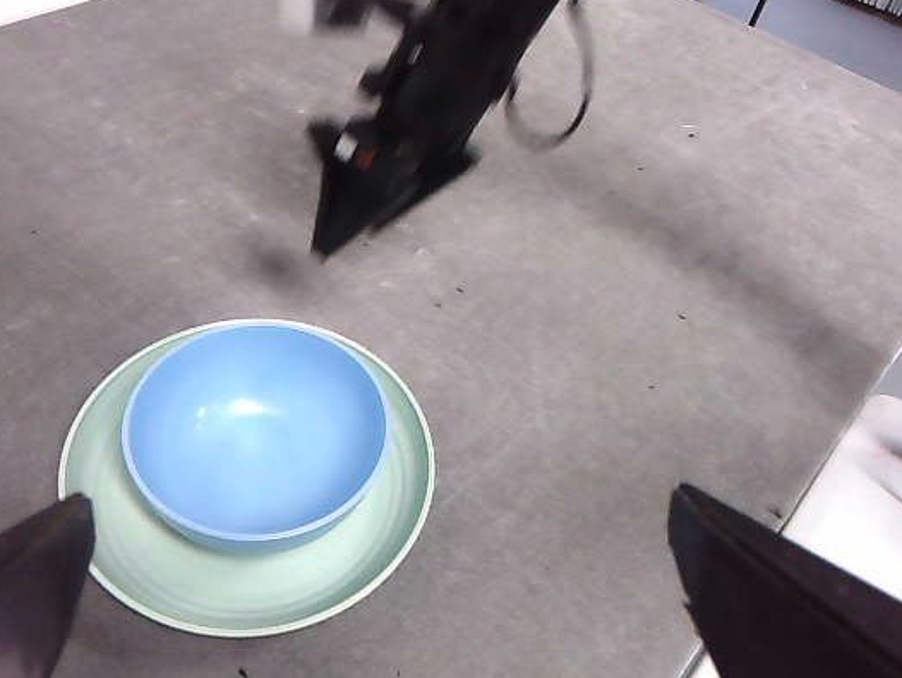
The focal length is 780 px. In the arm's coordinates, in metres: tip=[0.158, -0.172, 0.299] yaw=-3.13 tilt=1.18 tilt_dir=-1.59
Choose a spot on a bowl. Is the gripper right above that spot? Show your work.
Bowl: pixel (252, 426)
Spot straight below the gripper: below the image
Error right in the image ≈ -0.060 m
Error up in the image ≈ 0.225 m
Image right, in the arm's axes = (cos(yaw), sin(yaw)) = (cos(-3.13), sin(-3.13)) = (-1.000, -0.012)
Image up, in the arm's axes = (-sin(yaw), cos(yaw)) = (0.012, -1.000)
Move = error right × image right + error up × image up = -0.060 × (-1.000, -0.012) + 0.225 × (0.012, -1.000) = (0.063, -0.224) m
New position = tip + move = (0.158, -0.172) + (0.063, -0.224) = (0.221, -0.396) m
Length of the move = √(0.063² + (-0.224)²) = 0.233 m
Lined up (within 0.02 m)? 0.233 ≥ 0.02, so no
